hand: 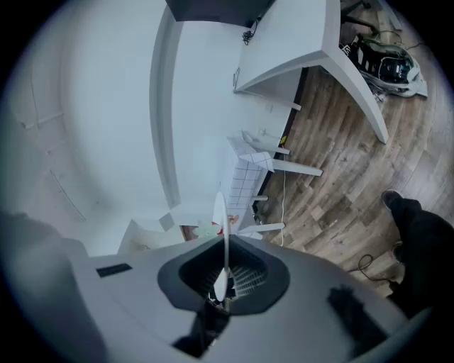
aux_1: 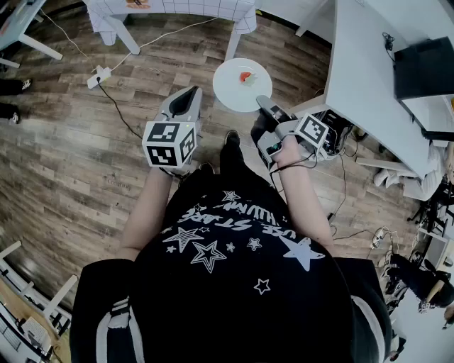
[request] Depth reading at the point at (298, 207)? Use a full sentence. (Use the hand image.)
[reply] The camera sees the point at (298, 207) at a depth of 0.939 meters.
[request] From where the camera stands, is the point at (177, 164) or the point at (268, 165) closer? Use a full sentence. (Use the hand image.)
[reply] In the comparison between the point at (177, 164) and the point at (268, 165), the closer to the camera is the point at (268, 165).
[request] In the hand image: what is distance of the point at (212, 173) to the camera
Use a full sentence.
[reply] From where the picture was taken, the point at (212, 173) is about 1.334 meters away.
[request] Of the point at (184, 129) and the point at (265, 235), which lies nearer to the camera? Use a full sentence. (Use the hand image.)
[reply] Weighing the point at (184, 129) against the point at (265, 235) for camera distance, the nearer is the point at (184, 129).
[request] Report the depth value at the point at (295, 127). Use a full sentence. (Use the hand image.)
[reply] Along the camera's viewing axis, the point at (295, 127) is 1.005 meters out.
